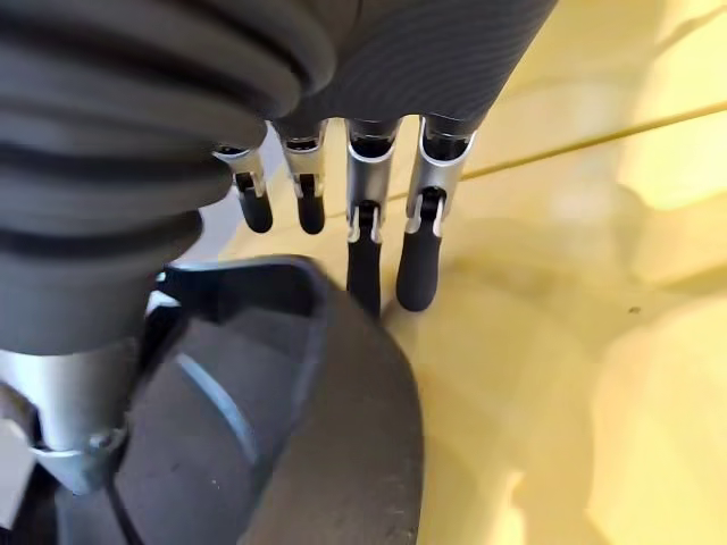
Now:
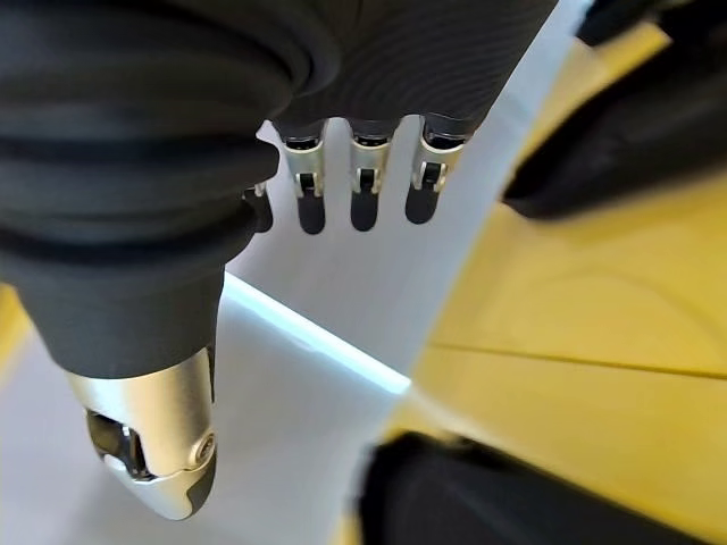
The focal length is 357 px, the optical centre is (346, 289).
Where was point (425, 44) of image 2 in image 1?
on the gripper
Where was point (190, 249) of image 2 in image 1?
on the gripper
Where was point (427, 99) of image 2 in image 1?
on the gripper
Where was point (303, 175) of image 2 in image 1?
on the gripper
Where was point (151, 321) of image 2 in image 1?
on the gripper
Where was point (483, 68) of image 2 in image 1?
on the gripper
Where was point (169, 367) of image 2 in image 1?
on the gripper
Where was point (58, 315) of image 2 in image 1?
on the gripper
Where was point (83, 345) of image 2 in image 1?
on the gripper
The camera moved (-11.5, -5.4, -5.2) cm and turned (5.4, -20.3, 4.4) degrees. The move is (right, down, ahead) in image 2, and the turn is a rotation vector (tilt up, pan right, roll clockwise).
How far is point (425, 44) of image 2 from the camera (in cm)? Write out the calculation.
Same point in image 1: it moves with the camera, so can't triangulate
Depth by eye ≈ 6.9 cm
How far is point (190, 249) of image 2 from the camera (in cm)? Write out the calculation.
Same point in image 1: it moves with the camera, so can't triangulate
Depth by eye ≈ 6.3 cm
